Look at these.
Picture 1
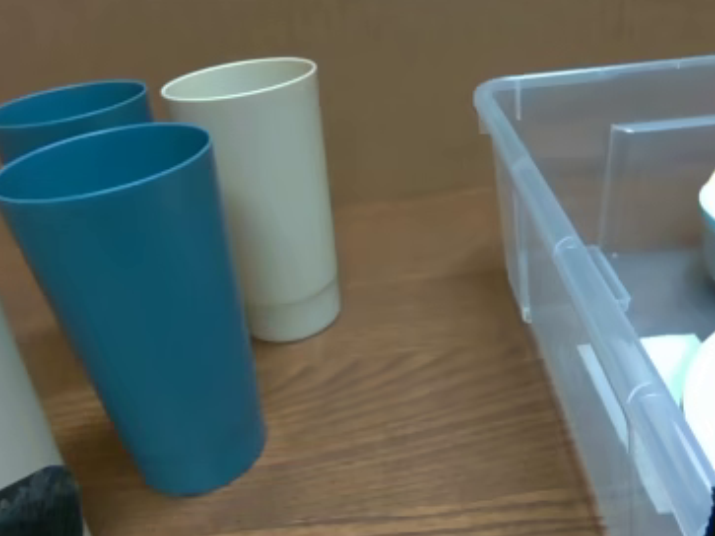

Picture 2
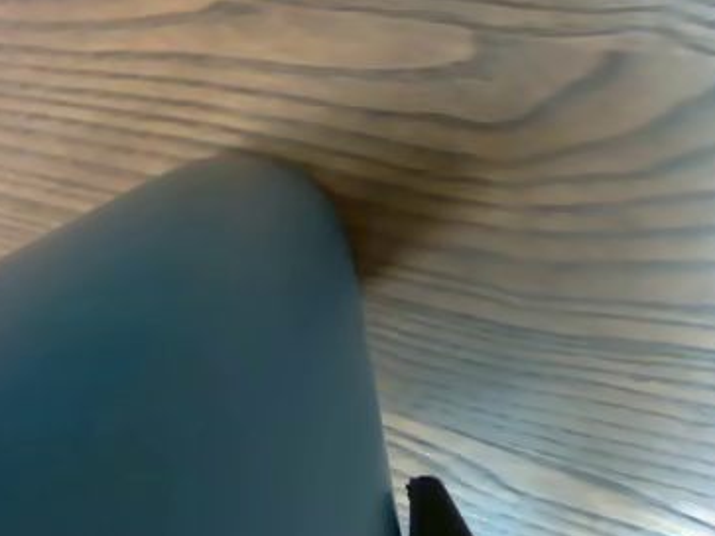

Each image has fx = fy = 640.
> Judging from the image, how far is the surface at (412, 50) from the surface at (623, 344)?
About 10.3 cm.
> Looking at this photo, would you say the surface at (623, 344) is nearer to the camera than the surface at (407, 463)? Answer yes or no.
Yes.
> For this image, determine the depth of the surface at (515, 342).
About 19.0 cm.
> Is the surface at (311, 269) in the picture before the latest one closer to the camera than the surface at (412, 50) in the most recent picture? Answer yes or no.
No.
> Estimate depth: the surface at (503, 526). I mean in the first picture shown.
About 28.1 cm.
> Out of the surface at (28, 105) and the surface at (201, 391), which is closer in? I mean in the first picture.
The surface at (201, 391).
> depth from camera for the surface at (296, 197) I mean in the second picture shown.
About 19.1 cm.
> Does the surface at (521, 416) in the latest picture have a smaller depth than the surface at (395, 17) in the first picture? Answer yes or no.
Yes.
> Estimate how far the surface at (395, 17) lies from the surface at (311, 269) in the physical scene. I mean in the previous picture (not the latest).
About 25.9 cm.
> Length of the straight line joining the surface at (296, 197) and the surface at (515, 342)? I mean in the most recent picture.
About 7.8 cm.
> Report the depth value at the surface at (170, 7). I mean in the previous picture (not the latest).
About 54.2 cm.
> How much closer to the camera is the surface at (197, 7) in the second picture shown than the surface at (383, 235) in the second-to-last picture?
33.9 cm.
